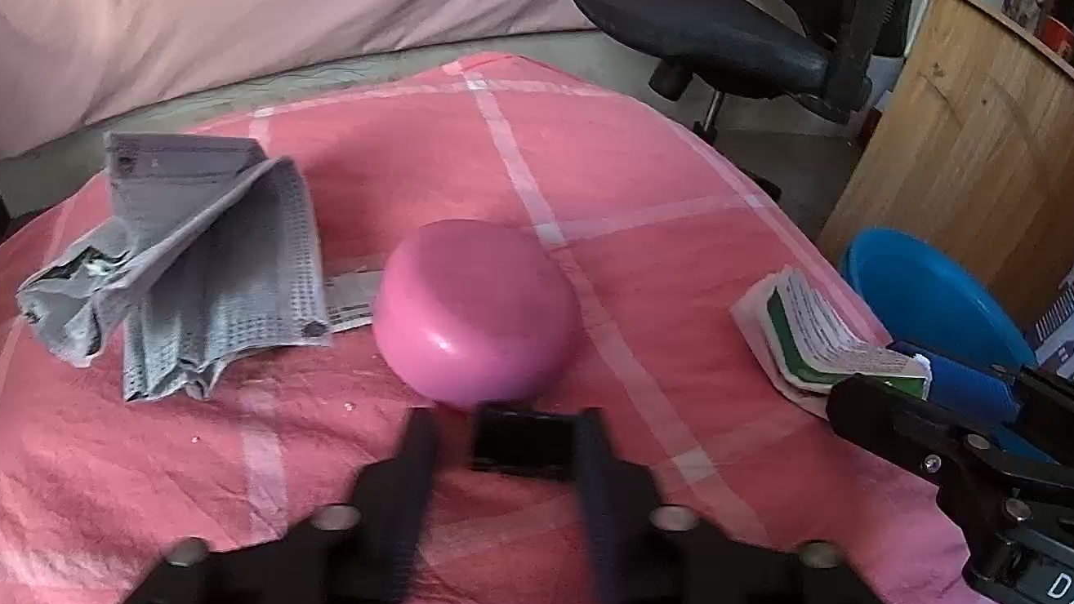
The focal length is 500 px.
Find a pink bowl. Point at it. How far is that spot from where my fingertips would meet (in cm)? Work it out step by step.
Where the fingertips would meet: pixel (498, 426), depth ≈ 13.1 cm
Pink bowl: pixel (477, 317), depth ≈ 12.0 cm
Forward = object depth - fingertip depth = 12.0 - 13.1 = -1.1 cm
Right of the fingertips ≈ -0.5 cm
Down from the fingertips ≈ -3.0 cm
Distance = √(forward² + right² + down²) = √((-1.1)² + (-0.5)² + (-3.0)²) = 3.2 cm
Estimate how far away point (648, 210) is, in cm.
19.0
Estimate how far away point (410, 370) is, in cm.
12.3
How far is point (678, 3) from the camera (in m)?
0.545
